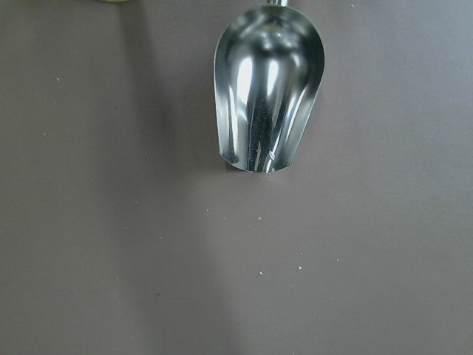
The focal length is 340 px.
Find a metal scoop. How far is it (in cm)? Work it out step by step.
Pixel: (268, 68)
Edge pixels: (214, 86), (318, 86)
Span in the image = 318 - 214 = 104 px
Actual span: about 9.3 cm
Depth = focal length * actual span / span in the image = 340 * 9.3 / 104 = 30.4 cm
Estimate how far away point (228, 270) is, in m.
0.344
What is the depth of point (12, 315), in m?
0.352
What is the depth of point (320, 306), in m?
0.342
